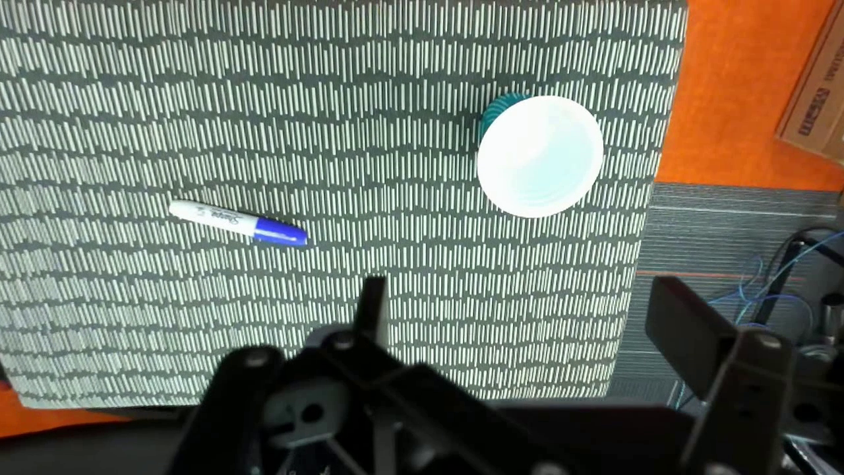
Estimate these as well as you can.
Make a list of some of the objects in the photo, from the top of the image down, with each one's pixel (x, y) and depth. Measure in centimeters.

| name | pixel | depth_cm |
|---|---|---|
| white and teal cup | [538, 156] | 38.1 |
| blue marker | [272, 231] | 50.0 |

